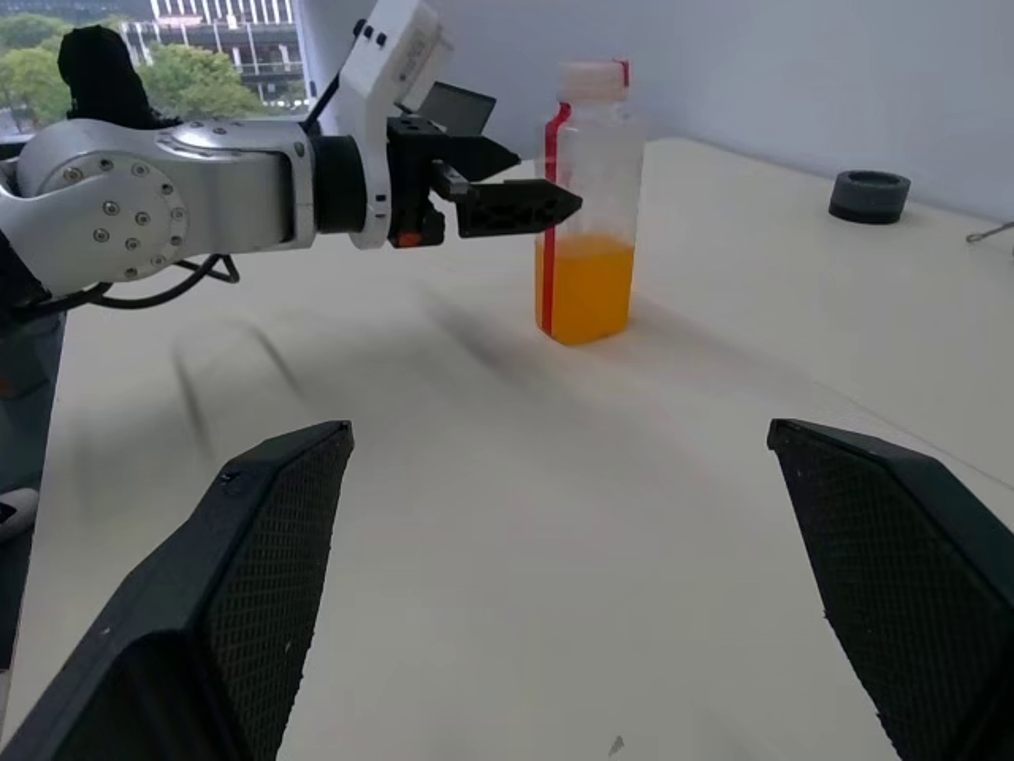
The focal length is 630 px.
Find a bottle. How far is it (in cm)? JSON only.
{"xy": [590, 206], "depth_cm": 34.5}
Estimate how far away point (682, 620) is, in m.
0.223
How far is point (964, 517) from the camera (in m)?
0.067
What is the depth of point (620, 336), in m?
0.400
